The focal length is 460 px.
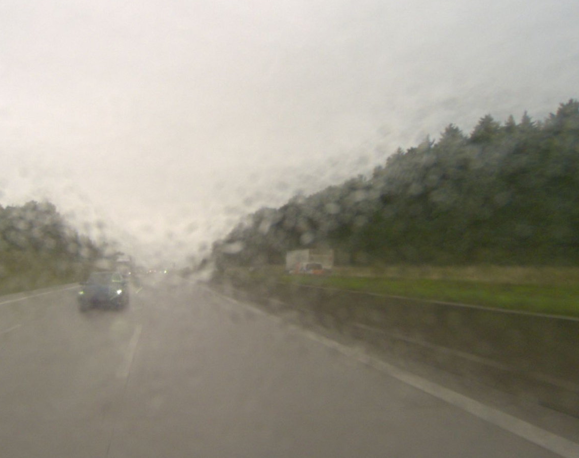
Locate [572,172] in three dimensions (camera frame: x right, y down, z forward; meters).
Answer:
(28.65, -5.50, 60.66)

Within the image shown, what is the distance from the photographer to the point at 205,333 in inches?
438

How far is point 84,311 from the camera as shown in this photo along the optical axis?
1575 centimetres

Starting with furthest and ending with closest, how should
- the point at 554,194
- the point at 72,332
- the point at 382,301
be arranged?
the point at 554,194, the point at 72,332, the point at 382,301

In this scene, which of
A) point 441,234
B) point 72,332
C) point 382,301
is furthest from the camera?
point 441,234

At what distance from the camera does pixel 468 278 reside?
4540 centimetres

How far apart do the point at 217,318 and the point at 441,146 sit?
3161 inches

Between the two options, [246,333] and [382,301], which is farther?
[246,333]

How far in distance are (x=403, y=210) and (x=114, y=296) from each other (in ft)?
247

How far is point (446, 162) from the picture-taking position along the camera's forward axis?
86590mm

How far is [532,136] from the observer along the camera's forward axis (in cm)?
7395

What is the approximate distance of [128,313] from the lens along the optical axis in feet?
51.1

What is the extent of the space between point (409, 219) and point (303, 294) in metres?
69.3

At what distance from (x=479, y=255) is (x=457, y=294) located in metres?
54.6

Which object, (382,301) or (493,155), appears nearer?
(382,301)

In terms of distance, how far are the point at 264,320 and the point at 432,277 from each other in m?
39.5

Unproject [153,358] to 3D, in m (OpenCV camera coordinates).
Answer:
(-2.46, 2.31, 7.74)

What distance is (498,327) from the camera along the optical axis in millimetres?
6297

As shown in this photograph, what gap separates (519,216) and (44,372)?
70.2 metres

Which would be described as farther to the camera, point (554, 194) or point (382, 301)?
point (554, 194)

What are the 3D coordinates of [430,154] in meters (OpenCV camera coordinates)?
(21.37, -11.82, 87.56)

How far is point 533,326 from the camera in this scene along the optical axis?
5.99 m

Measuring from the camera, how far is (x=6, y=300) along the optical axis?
22.2 m
